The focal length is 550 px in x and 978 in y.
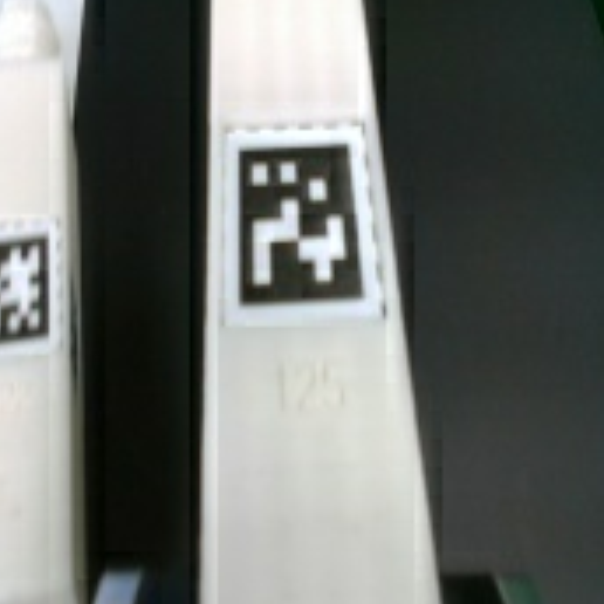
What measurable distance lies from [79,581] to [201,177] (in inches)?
3.87

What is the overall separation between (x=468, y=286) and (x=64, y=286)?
14.7cm

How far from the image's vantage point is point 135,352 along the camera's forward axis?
0.182 m

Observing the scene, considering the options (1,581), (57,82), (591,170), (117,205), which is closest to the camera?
(1,581)

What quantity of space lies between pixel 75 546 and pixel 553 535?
0.152m

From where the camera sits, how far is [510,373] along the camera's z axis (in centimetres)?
20.9

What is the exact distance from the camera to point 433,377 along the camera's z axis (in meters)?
0.202

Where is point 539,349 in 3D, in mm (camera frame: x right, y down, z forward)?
(90, 10, 216)

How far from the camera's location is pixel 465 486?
191 mm

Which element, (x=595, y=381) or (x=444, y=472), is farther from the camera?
(x=595, y=381)

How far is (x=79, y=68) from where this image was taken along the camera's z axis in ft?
0.708

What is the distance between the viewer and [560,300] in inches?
8.88

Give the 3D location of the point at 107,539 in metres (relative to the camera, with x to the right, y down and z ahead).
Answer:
(-0.057, 0.039, 0.161)

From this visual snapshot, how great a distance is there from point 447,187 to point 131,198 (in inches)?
5.00

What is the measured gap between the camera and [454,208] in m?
0.231

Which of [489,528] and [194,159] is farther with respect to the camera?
[194,159]

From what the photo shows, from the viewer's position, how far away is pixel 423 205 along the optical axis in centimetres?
22.8

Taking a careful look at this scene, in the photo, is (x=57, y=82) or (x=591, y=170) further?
(x=591, y=170)

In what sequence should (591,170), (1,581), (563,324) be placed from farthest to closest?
(591,170)
(563,324)
(1,581)

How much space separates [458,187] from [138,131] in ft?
0.427

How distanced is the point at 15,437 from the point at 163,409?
4.9cm

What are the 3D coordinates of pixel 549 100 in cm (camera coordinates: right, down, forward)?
(11.5, -5.3, 26.4)

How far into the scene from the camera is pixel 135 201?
0.202m
